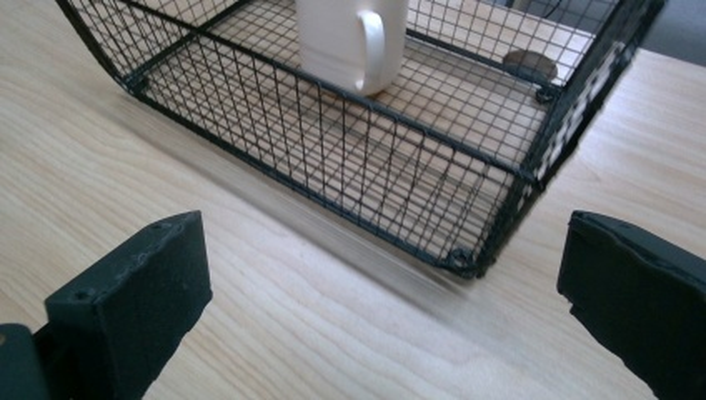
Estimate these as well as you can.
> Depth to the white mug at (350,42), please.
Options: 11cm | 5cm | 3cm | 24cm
24cm
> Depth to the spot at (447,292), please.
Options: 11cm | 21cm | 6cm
21cm
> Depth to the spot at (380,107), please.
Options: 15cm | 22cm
15cm
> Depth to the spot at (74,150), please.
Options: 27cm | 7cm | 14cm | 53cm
27cm
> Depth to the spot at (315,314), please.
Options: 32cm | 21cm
21cm
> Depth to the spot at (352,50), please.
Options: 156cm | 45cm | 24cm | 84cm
24cm
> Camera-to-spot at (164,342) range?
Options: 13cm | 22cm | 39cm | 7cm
7cm
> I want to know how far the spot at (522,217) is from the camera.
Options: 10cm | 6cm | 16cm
16cm
